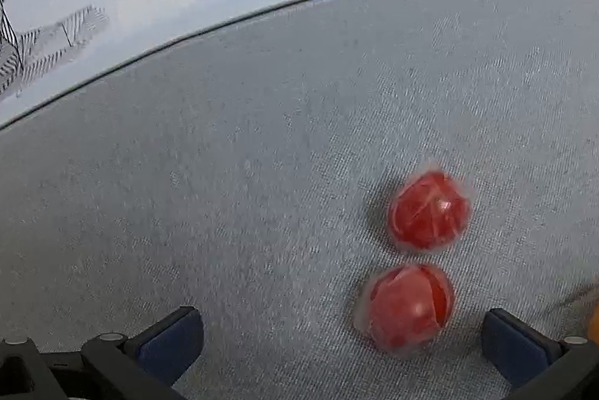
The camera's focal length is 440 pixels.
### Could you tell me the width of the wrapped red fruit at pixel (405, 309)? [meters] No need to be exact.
0.03 meters

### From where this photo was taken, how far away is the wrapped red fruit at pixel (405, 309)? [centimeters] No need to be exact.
13 centimeters

